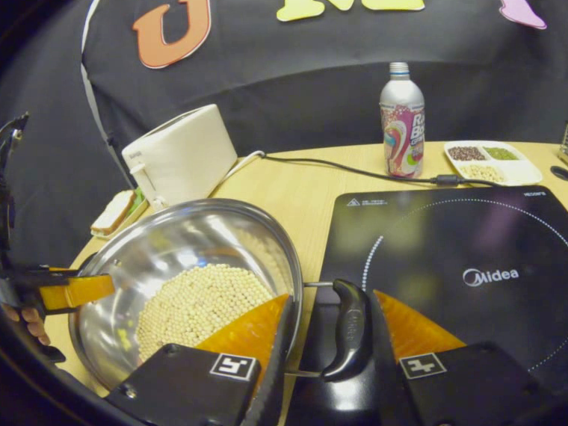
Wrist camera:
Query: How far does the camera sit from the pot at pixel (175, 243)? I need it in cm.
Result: 27.4 centimeters.
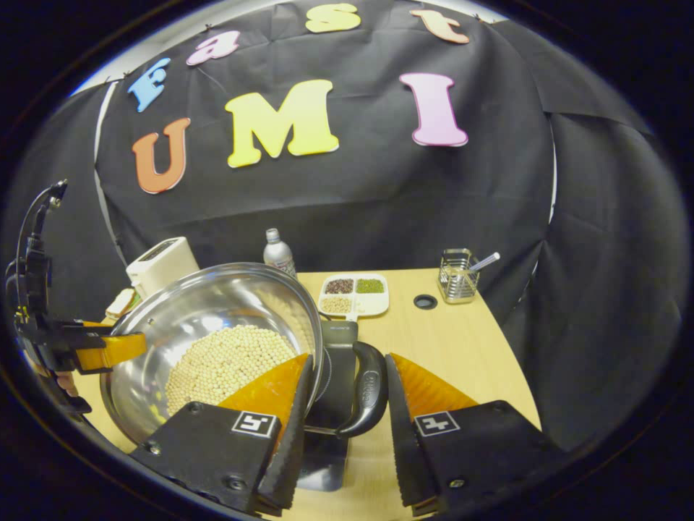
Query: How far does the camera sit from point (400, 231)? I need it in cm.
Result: 71.1 centimeters.
